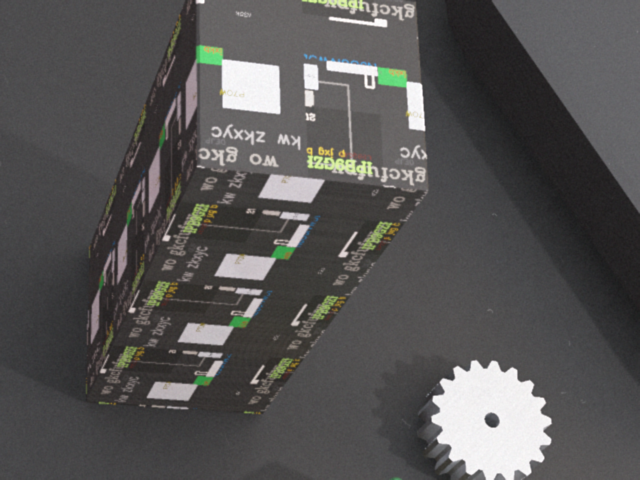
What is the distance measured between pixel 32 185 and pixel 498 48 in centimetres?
21.7

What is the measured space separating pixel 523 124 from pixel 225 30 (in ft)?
0.932

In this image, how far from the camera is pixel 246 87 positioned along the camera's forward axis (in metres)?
0.516

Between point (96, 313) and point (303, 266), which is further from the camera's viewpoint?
point (96, 313)

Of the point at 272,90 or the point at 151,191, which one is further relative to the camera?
the point at 151,191

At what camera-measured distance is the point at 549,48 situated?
31.81 inches

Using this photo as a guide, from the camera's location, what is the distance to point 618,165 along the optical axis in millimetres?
743

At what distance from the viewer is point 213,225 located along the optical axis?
0.535 m

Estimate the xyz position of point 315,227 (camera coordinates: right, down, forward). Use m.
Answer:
(-0.001, -0.004, 0.539)

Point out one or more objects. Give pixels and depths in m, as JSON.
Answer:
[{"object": "gear", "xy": [484, 425], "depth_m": 0.697}]

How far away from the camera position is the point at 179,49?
0.545m

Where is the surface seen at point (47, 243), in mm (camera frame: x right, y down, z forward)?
(-110, 1, 697)

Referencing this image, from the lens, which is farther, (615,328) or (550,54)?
(550,54)

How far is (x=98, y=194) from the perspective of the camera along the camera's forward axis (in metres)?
0.713

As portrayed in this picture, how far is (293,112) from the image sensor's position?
1.695 ft

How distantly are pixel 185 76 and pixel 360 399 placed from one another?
8.58 inches

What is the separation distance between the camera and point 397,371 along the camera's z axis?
2.352 ft

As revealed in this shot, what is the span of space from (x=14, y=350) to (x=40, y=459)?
0.148 feet
